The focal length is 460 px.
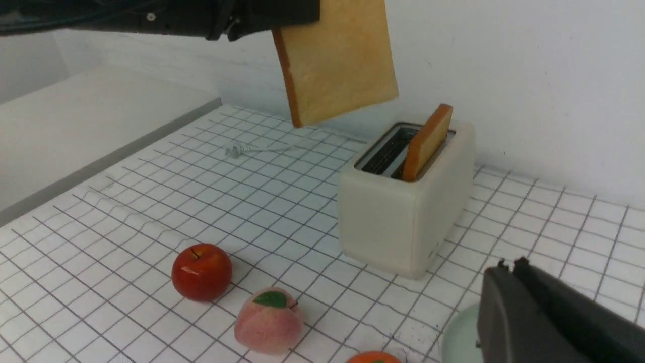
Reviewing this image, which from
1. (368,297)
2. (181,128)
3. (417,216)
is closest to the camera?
(417,216)

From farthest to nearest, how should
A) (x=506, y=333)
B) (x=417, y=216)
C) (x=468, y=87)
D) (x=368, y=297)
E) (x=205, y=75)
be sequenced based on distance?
(x=205, y=75)
(x=468, y=87)
(x=368, y=297)
(x=417, y=216)
(x=506, y=333)

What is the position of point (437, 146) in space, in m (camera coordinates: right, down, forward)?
(0.140, -0.058, 0.608)

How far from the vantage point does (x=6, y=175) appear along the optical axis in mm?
1045

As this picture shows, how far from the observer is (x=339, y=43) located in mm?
426

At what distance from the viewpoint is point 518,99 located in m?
0.752

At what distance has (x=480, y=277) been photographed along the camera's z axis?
641 mm

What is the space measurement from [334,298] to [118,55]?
1287 mm

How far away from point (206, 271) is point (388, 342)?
0.838ft

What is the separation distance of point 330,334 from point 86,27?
434 millimetres

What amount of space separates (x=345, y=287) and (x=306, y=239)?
0.407 feet

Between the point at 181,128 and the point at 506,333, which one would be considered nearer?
the point at 506,333

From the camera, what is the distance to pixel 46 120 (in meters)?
1.300

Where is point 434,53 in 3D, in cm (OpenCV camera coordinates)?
(17.9, -23.8, 80.3)

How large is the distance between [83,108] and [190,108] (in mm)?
351

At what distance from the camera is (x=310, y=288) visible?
0.655m

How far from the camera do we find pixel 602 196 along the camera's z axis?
75.1 cm

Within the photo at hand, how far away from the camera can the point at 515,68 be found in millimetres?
728

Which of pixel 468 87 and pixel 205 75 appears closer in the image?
pixel 468 87

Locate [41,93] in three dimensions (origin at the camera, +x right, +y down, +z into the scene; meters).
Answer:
(-0.947, -0.315, 1.497)

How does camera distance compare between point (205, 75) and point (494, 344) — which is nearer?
point (494, 344)

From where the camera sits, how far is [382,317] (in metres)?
0.601

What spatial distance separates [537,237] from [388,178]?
283 mm
